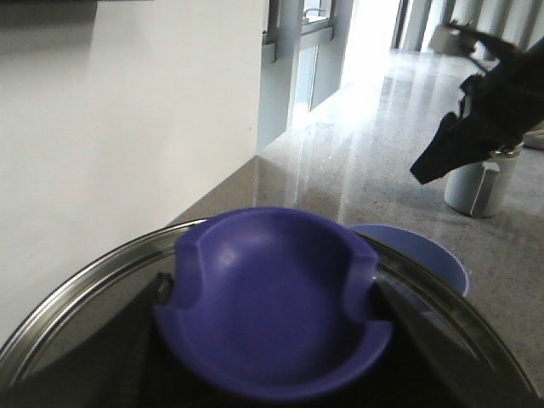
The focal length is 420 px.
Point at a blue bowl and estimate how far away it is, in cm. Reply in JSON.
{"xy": [267, 314], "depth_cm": 10.9}
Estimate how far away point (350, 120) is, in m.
1.098
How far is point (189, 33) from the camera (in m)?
0.545
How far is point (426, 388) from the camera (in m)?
0.092
